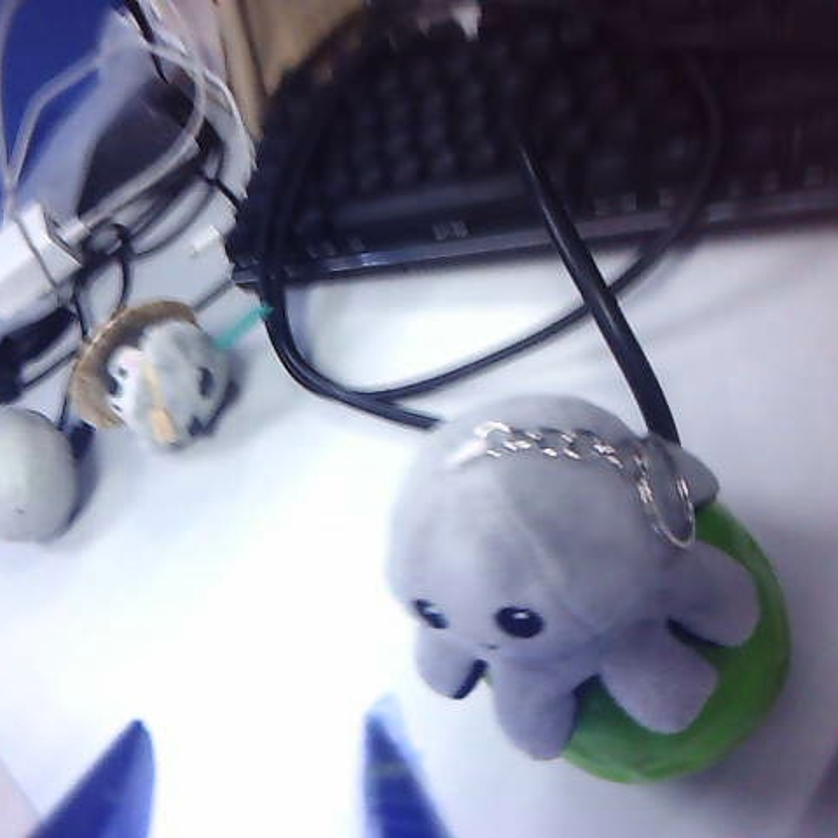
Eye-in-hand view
What direction, left or right, puts the gripper in line with the apple at (713, 690)?
right
how much further forward from the jaw tips to the apple at (713, 690)
Write numbers in words.
five centimetres
